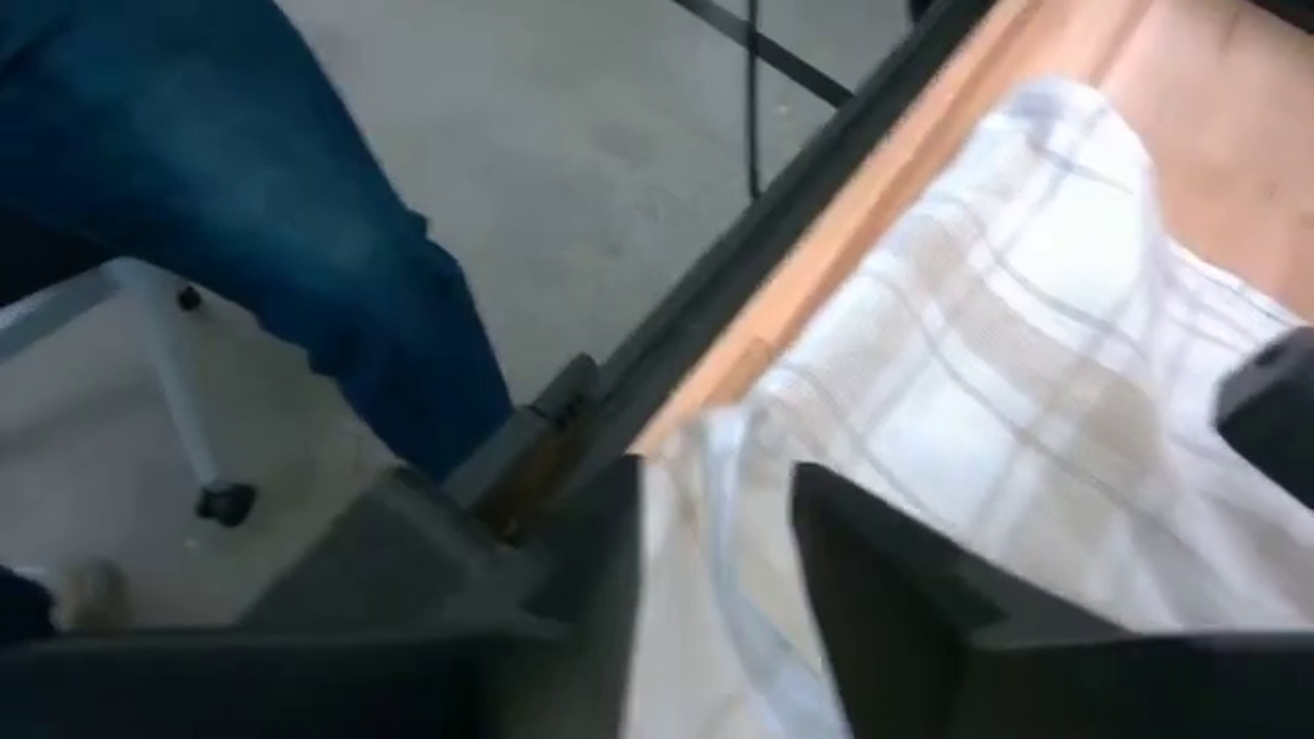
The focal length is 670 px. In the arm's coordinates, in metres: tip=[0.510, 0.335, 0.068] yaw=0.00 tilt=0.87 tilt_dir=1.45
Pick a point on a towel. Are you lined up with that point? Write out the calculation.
Towel: at (699, 555)
Going straight down, the gripper lands at: (669, 566)
Error right in the picture ≈ 0.007 m
Error up in the picture ≈ 0.003 m
Picture right, in the arm's axes = (cos(yaw), sin(yaw)) = (cos(0.00), sin(0.00)) = (1.000, 0.000)
Picture up, in the arm's axes = (-sin(yaw), cos(yaw)) = (0.000, 1.000)
Move = error right × picture right + error up × picture up = 0.007 × (1.000, 0.000) + 0.003 × (0.000, 1.000) = (0.007, 0.003) m
New position = tip + move = (0.510, 0.335) + (0.007, 0.003) = (0.517, 0.338) m
Distance to move = √(0.007² + 0.003²) = 0.008 m
Lined up (within 0.02 m)? 0.008 < 0.02, so yes
